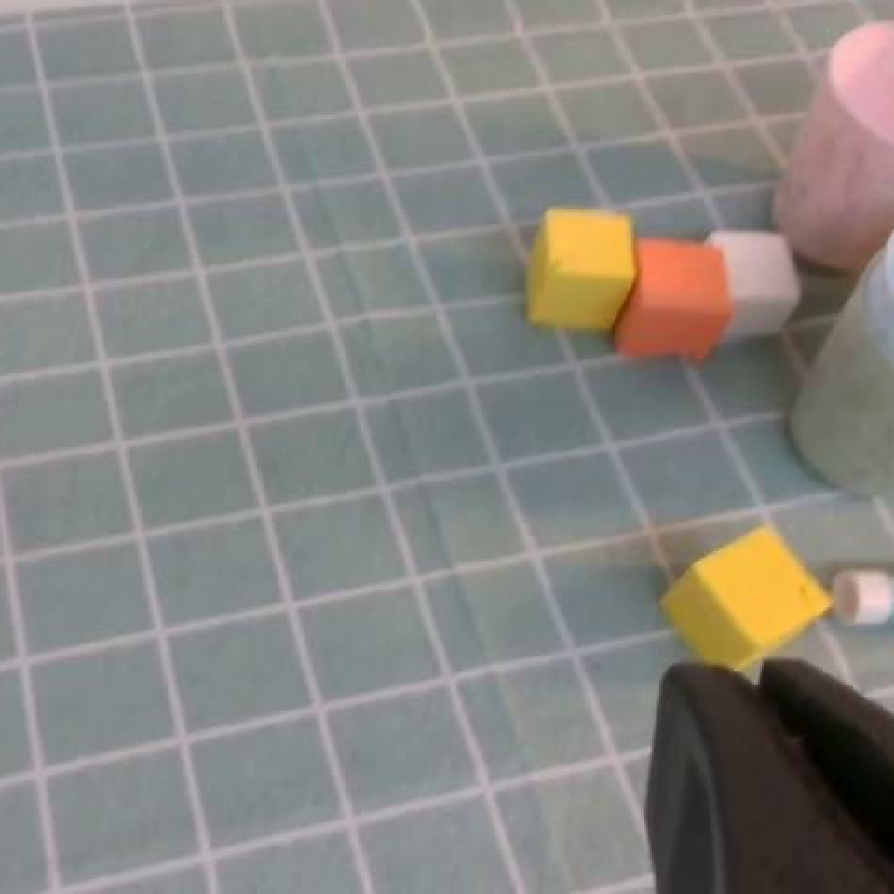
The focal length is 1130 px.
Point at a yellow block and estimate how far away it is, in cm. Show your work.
Pixel: (745, 596)
Edges: (687, 644), (795, 559)
Span in pixels = sqrt((795 - 687)^2 + (644 - 559)^2) = 137 px
Physical span ≈ 4.8 cm
Depth = focal length * physical span / span in pixels = 1130 * 4.8 / 137 = 39.6 cm
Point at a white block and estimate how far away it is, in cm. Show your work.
Pixel: (760, 270)
Edges: (749, 231), (762, 334)
Span in pixels = sqrt((762 - 749)^2 + (334 - 231)^2) = 104 px
Physical span ≈ 4.4 cm
Depth = focal length * physical span / span in pixels = 1130 * 4.4 / 104 = 47.8 cm
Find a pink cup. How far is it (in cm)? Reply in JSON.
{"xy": [844, 194], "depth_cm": 47.4}
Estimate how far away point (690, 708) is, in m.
0.105
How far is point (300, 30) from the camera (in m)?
0.571
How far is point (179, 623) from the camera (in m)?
0.407
